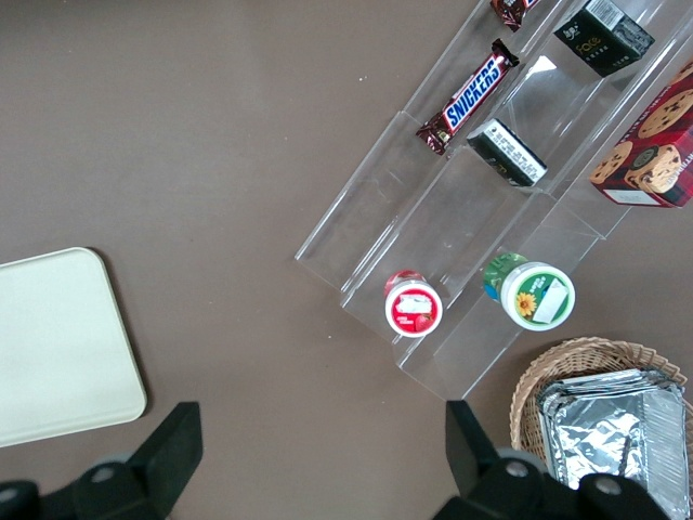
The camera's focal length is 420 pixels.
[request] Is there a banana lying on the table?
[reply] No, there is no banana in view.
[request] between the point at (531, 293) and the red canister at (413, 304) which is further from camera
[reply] the red canister
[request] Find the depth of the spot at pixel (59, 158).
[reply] 56.9 centimeters
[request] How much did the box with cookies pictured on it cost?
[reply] I can't tell its cost from the photo.
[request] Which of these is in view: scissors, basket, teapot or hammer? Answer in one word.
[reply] Basket
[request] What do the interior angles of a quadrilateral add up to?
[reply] The interior angles of a quadrilateral add up to 360 degrees.
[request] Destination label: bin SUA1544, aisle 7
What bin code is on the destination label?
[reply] SUA1544
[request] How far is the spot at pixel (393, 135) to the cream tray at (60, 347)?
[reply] 56.9 centimeters
